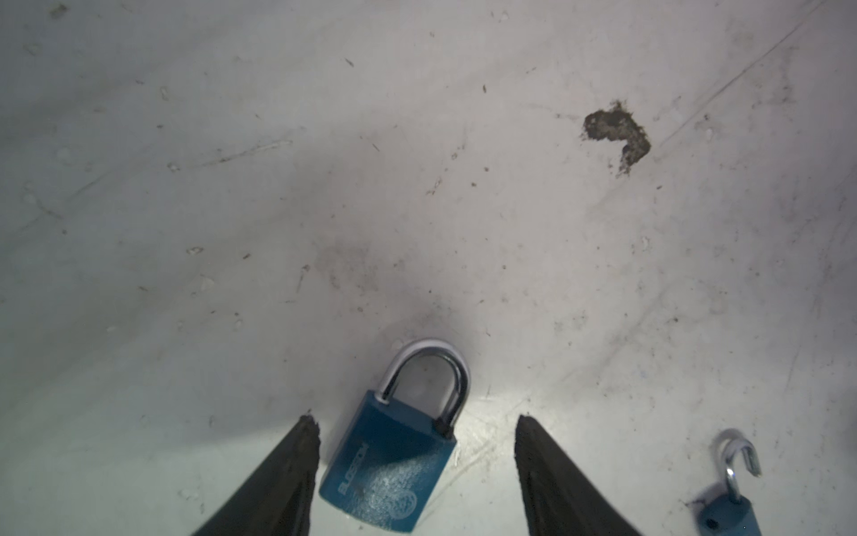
Measured against the small blue padlock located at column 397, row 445, the dark stain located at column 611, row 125 falls to the right in the image.
Vertical direction of the small blue padlock from the dark stain in the frame: down
